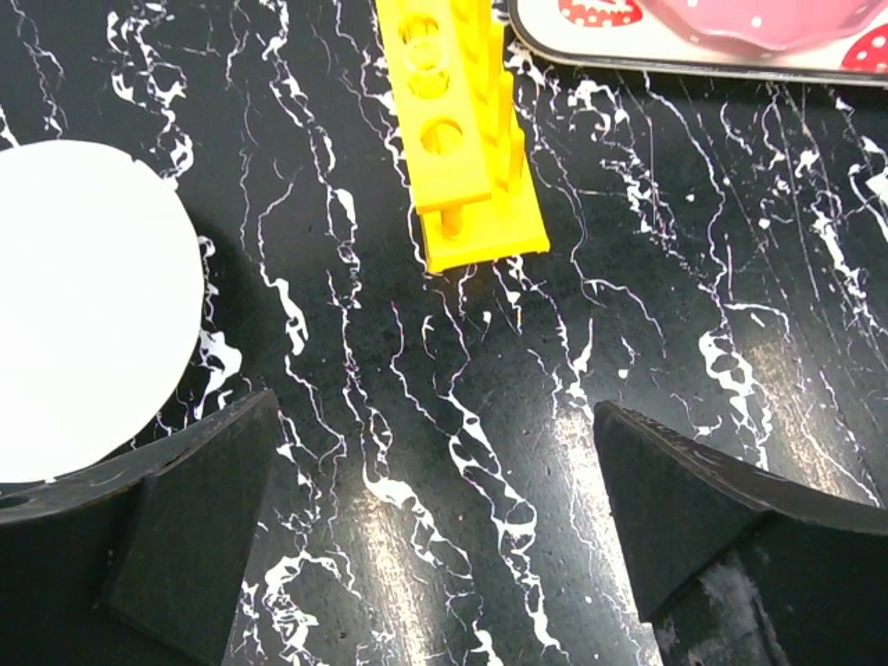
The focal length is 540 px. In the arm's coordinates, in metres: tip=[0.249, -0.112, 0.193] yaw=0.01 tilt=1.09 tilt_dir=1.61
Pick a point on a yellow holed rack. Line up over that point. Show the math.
Yellow holed rack: at (451, 83)
Where the gripper would land: (457, 436)
Error right in the image ≈ 0.000 m
Error up in the image ≈ 0.172 m
Image right, in the arm's axes = (cos(yaw), sin(yaw)) = (cos(0.01), sin(0.01)) = (1.000, 0.010)
Image up, in the arm's axes = (-sin(yaw), cos(yaw)) = (-0.010, 1.000)
Move = error right × image right + error up × image up = 0.000 × (1.000, 0.010) + 0.172 × (-0.010, 1.000) = (-0.002, 0.172) m
New position = tip + move = (0.249, -0.112) + (-0.002, 0.172) = (0.247, 0.060) m
Distance to move = √((-0.002)² + 0.172²) = 0.172 m
Lined up before the move (within 0.02 m)? 0.172 ≥ 0.02, so no
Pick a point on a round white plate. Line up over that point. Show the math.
Round white plate: at (100, 253)
Where the gripper would land: (457, 436)
Error right in the image ≈ -0.233 m
Error up in the image ≈ 0.114 m
Image right, in the arm's axes = (cos(yaw), sin(yaw)) = (cos(0.01), sin(0.01)) = (1.000, 0.010)
Image up, in the arm's axes = (-sin(yaw), cos(yaw)) = (-0.010, 1.000)
Move = error right × image right + error up × image up = -0.233 × (1.000, 0.010) + 0.114 × (-0.010, 1.000) = (-0.234, 0.112) m
New position = tip + move = (0.249, -0.112) + (-0.234, 0.112) = (0.015, 0.000) m
Distance to move = √((-0.234)² + 0.112²) = 0.259 m
Lined up before the move (within 0.02 m)? 0.259 ≥ 0.02, so no
